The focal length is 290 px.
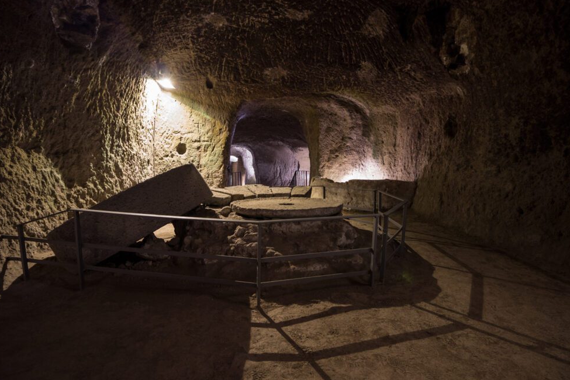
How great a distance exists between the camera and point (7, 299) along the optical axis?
288 centimetres

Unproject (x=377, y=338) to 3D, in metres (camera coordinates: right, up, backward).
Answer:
(0.74, -1.19, -2.29)

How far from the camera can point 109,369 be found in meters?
1.92

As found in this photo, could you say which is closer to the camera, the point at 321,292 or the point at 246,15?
the point at 321,292

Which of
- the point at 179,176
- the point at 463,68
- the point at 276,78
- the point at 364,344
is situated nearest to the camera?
the point at 364,344

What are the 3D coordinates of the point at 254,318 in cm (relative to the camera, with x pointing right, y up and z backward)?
(-28, -115, -258)

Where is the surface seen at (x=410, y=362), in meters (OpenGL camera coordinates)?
(0.88, -1.21, -2.03)

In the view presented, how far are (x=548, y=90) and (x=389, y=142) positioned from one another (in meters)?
4.50

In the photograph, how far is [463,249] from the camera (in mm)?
4602

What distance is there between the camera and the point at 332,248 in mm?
3610

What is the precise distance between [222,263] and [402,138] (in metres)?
6.54

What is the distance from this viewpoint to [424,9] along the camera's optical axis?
4.68 meters

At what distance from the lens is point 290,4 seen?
489 centimetres

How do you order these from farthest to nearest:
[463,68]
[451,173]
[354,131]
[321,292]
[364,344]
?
[354,131] → [451,173] → [463,68] → [321,292] → [364,344]

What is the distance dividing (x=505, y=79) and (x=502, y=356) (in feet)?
13.8

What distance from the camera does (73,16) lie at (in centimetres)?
375

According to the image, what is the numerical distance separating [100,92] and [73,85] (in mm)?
600

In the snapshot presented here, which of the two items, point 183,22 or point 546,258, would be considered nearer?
point 546,258

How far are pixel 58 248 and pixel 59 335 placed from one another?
1396mm

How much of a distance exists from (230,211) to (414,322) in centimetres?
301

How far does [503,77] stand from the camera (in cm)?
448

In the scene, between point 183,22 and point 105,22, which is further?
point 183,22

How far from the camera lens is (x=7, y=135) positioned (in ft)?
11.5
